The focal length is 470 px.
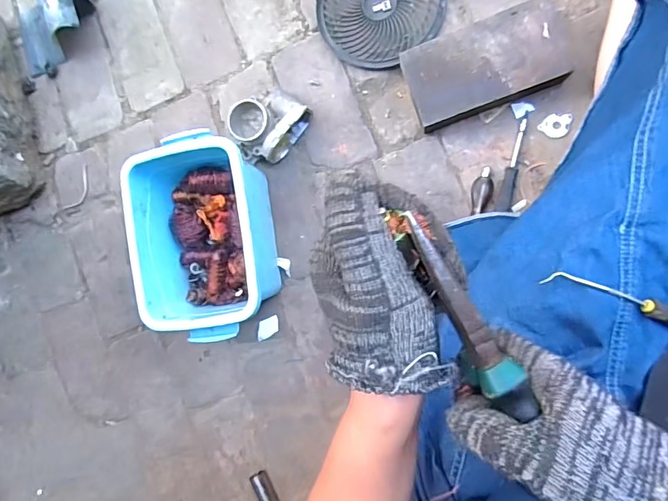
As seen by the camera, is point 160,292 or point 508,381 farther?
point 160,292

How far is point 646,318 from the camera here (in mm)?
358

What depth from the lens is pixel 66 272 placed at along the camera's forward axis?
2.862 feet

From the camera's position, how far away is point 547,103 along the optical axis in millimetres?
715

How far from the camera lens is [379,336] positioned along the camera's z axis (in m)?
0.224

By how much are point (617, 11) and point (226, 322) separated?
2.220 feet

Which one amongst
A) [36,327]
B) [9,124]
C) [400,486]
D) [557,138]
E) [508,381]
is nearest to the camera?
[508,381]

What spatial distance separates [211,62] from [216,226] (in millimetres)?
304

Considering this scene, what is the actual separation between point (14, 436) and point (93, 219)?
1.532 ft

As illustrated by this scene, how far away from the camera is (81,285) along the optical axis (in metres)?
0.872

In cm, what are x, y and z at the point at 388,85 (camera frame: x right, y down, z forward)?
(8.9, -26.7, 76.0)

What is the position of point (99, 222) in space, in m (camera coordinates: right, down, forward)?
(-0.438, -0.052, 0.869)

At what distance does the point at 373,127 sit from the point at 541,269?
1.500 ft

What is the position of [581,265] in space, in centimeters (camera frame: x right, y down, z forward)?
(19.0, 1.2, 35.8)

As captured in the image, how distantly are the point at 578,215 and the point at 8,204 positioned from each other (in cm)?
90.2

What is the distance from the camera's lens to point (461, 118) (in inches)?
29.12

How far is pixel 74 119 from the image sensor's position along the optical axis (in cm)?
86.4

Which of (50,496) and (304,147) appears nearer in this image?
(304,147)

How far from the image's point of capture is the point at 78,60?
2.825 ft

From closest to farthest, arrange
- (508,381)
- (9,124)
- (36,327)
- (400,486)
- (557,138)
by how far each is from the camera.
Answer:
(508,381), (400,486), (557,138), (9,124), (36,327)

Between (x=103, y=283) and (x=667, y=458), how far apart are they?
0.879 m

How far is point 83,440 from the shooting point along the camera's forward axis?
89.2cm

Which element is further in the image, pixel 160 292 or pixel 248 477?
pixel 248 477
